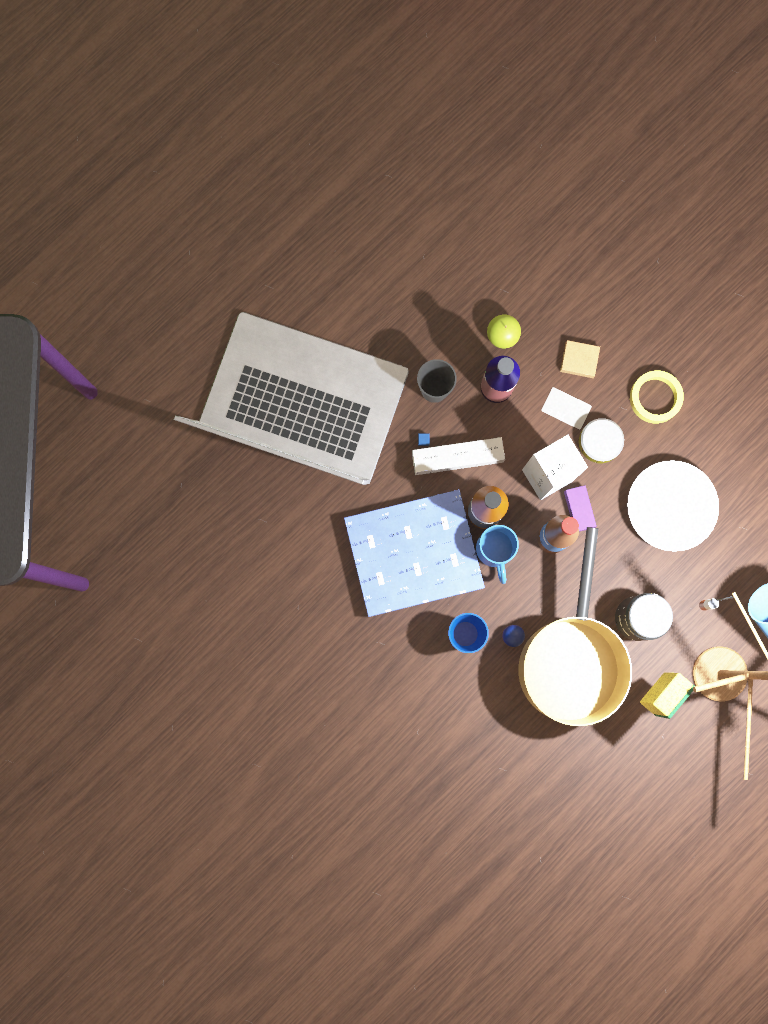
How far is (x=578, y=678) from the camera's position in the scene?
2.397m

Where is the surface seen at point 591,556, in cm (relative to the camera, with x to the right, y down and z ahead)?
(38.3, 8.2, 229.3)

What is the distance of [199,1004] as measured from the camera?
7.630 feet

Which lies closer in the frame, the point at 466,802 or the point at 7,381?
the point at 7,381

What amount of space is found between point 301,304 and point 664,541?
2.807 feet

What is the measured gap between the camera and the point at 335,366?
246.0cm

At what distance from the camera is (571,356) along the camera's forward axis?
2.455 meters

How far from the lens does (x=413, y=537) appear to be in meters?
2.404

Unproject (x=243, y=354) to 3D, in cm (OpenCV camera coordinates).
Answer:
(-27.8, -31.2, 246.2)

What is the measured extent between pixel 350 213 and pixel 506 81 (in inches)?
16.71

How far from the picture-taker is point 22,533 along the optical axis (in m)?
1.968

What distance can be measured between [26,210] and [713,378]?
1.419 metres

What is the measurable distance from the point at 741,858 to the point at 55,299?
1.724 metres

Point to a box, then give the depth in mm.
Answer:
[580, 359], 2454 mm

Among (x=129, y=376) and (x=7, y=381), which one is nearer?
(x=7, y=381)

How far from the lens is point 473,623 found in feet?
7.862

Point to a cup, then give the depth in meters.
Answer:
(436, 380), 2.465 meters

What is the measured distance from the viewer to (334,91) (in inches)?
100.01
